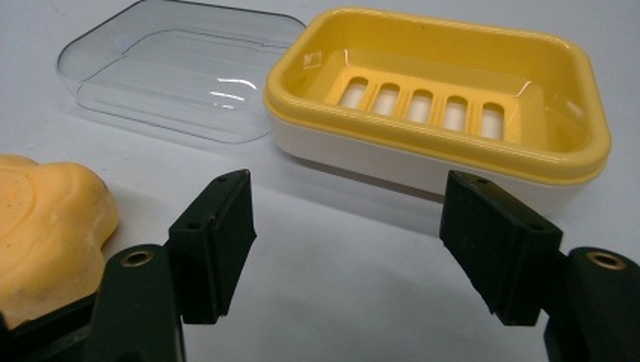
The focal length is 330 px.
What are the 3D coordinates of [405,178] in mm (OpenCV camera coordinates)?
(34, -1, 131)

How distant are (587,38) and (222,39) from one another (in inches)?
9.91

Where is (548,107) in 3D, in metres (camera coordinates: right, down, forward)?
(0.104, -0.033, 0.148)

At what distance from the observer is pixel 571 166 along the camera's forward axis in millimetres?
103

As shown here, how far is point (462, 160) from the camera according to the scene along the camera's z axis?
0.113m

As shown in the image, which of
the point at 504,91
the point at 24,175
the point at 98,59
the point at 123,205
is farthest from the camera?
the point at 98,59

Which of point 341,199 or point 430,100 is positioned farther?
point 430,100

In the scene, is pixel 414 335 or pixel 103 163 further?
pixel 103 163

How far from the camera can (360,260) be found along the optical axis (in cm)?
12.4

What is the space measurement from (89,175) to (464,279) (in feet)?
0.456

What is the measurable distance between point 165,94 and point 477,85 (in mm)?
174

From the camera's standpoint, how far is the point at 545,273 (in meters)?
0.067

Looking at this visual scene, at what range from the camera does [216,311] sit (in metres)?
0.071

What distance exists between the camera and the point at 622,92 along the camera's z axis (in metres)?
0.185

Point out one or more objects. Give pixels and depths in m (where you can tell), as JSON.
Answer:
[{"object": "yellow soap dish", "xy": [446, 98], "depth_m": 0.169}, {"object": "clear plastic lid", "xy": [184, 76]}]

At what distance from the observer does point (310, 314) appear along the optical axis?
11.2 cm

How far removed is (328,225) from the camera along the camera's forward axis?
13.4cm
